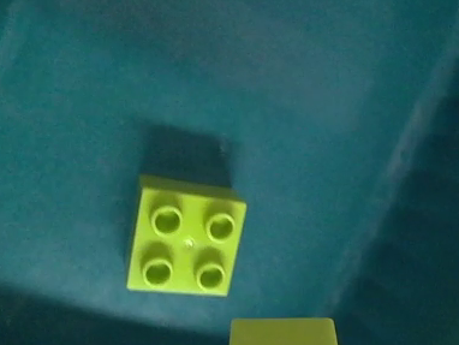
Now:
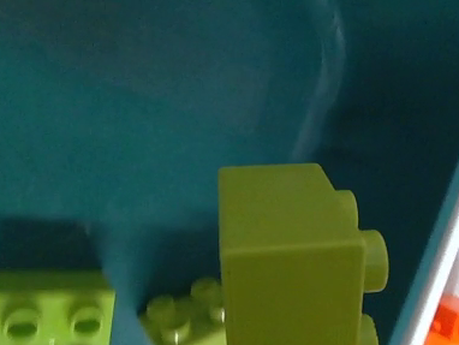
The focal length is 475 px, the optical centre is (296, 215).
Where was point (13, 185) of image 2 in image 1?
[167, 95]
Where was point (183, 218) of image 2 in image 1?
[309, 149]
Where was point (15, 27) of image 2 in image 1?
out of view
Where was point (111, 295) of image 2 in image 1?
[242, 204]
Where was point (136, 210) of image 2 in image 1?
[268, 135]
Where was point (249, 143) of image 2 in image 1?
[379, 84]
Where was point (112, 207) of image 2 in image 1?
[248, 128]
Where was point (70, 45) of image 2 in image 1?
out of view
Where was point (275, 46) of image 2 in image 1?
out of view
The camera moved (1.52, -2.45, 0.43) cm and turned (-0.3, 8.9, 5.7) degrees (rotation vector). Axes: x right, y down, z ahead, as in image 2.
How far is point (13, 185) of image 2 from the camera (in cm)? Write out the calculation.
In image 1: (167, 95)
Lens distortion: small
With the camera's turn undone = (167, 95) rotated by (0.3, -8.9, -5.7) degrees = (71, 103)
Shift in y = 103 - 185 = -82 px
Pixels from centre = 103 - 215 = -112 px
Depth = (focal length × move down - pixels from centre × move ahead) / shift = (475 × (-2.45) - (-112) × 0.43) / (-82) = (-1163.75 - (-48.16)) / (-82) = -1115.59 / (-82) = 13.6 cm
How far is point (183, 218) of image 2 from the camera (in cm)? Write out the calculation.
In image 1: (309, 149)
Lens distortion: small
With the camera's turn undone = (309, 149) rotated by (0.3, -8.9, -5.7) degrees = (228, 149)
Shift in y = 149 - 218 = -69 px
Pixels from centre = 149 - 215 = -66 px
Depth = (focal length × move down - pixels from centre × move ahead) / shift = (475 × (-2.45) - (-66) × 0.43) / (-69) = (-1163.75 - (-28.38)) / (-69) = -1135.37 / (-69) = 16.5 cm
